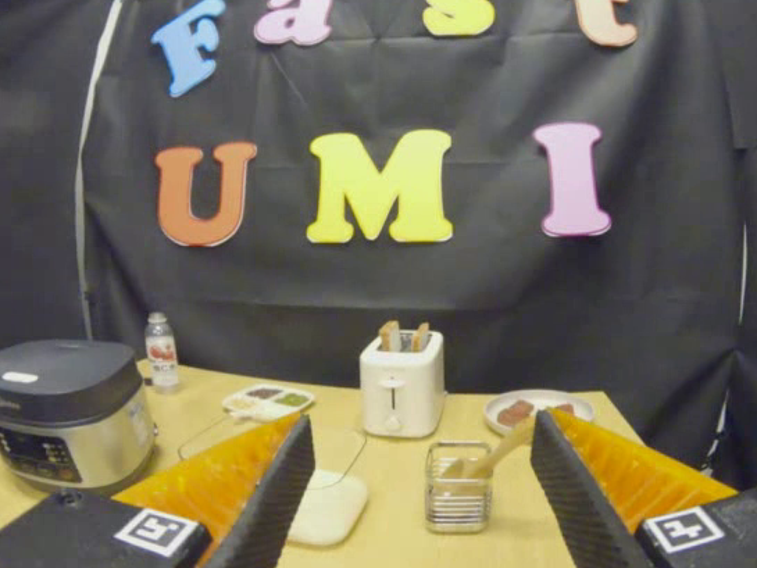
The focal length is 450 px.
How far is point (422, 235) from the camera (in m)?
1.046
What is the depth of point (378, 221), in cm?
106.3
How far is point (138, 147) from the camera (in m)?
1.106
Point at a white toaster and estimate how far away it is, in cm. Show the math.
Location: (402, 372)
Edges: (360, 383), (443, 383)
Span in pixels = 443 − 360 = 83 px
True span ≈ 14.0 cm
Depth = focal length × true span / span in pixels = 450 × 14.0 / 83 = 75.9 cm
